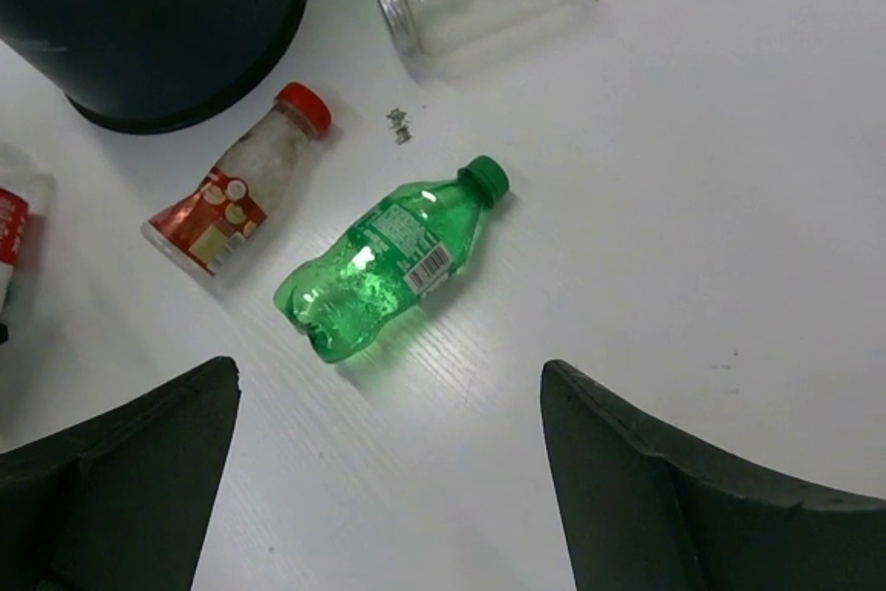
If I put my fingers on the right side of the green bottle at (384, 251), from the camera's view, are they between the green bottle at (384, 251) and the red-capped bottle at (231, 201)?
No

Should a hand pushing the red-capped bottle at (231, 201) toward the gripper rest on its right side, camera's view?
No

